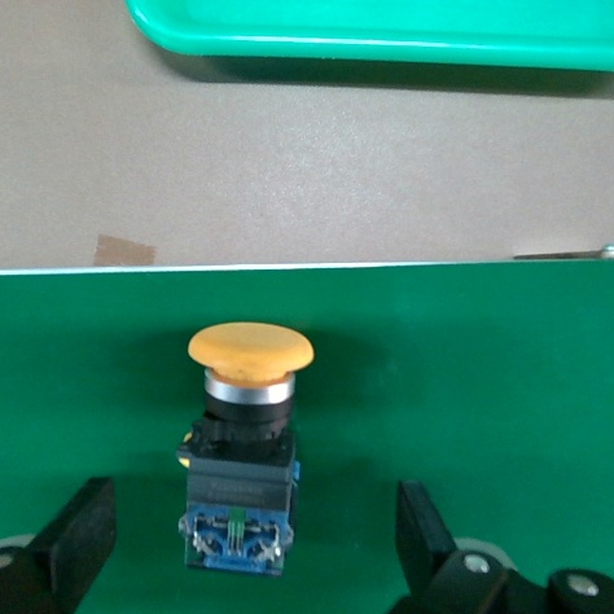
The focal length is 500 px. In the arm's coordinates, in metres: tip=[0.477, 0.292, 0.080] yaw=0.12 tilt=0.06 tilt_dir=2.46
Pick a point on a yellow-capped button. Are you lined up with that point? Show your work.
Yellow-capped button: at (245, 429)
Spot straight below the gripper: (260, 495)
Offset right in the picture ≈ -0.002 m
Offset up in the picture ≈ 0.025 m
Picture right, in the arm's axes = (cos(yaw), sin(yaw)) = (cos(0.12), sin(0.12)) = (0.993, 0.120)
Picture up, in the arm's axes = (-sin(yaw), cos(yaw)) = (-0.120, 0.993)
Move = offset right · picture right + offset up · picture up = -0.002 · (0.993, 0.120) + 0.025 · (-0.120, 0.993) = (-0.005, 0.025) m
Target = tip + move = (0.477, 0.292) + (-0.005, 0.025) = (0.472, 0.317) m
Distance to move = √((-0.005)² + 0.025²) = 0.025 m
Lined up (within 0.02 m)? 0.025 ≥ 0.02, so no
